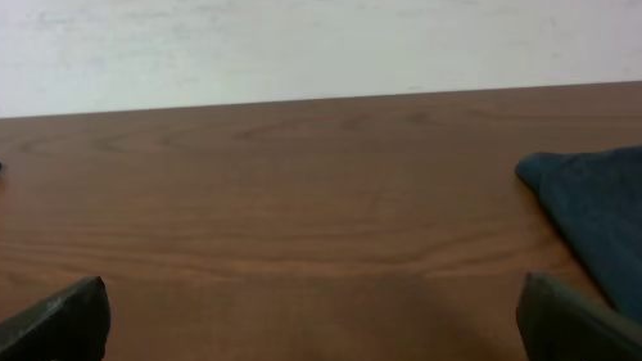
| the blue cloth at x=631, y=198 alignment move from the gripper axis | Right: 0.26 meters; down: 0.10 meters |
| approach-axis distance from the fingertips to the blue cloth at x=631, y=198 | 0.22 meters |
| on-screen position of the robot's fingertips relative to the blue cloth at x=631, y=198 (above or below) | Below |
